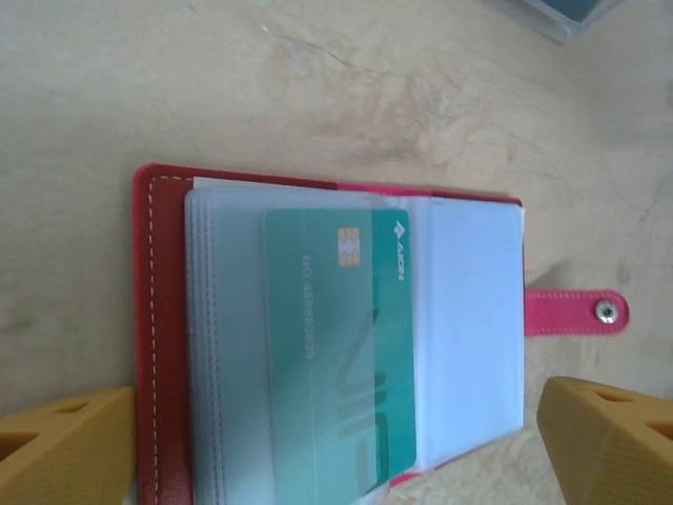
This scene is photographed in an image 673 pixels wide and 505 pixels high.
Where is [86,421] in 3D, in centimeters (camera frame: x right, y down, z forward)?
(-4.7, 3.3, 7.8)

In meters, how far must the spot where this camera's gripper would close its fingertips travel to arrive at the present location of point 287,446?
0.022

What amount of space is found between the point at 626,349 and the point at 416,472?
0.212m

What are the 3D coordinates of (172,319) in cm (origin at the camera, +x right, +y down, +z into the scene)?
(-3.6, 1.6, 9.3)

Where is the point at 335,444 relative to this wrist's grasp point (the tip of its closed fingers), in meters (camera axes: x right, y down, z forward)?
(0.000, 0.019, 0.019)

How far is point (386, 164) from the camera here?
14.2 centimetres

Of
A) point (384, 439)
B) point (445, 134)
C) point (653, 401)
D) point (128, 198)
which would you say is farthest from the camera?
point (445, 134)

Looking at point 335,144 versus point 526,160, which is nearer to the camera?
point 335,144

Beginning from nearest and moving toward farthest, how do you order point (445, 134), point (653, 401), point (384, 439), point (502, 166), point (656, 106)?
point (653, 401) < point (384, 439) < point (445, 134) < point (502, 166) < point (656, 106)

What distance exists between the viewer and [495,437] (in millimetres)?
165

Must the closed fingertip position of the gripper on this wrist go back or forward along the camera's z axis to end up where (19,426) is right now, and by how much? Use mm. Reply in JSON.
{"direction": "back", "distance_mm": 19}

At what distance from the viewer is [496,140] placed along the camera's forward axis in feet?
0.590

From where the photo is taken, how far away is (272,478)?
10.1 centimetres

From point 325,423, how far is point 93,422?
0.056 meters

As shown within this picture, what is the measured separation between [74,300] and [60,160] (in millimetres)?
30

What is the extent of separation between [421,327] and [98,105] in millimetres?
110

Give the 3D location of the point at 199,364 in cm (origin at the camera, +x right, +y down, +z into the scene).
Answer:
(-3.0, 2.6, 9.2)

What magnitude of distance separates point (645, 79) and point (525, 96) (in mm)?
160

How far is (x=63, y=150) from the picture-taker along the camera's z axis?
88mm

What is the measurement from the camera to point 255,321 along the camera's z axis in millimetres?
98

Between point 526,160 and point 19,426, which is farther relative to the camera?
point 526,160

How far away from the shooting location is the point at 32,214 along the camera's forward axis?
0.277 feet

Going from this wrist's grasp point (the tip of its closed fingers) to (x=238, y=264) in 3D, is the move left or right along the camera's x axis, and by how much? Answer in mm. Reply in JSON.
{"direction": "left", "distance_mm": 23}

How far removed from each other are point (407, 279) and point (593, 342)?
0.176 meters

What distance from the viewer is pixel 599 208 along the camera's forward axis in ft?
0.793

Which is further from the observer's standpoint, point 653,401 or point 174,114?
point 174,114

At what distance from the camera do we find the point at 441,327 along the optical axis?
5.63 inches
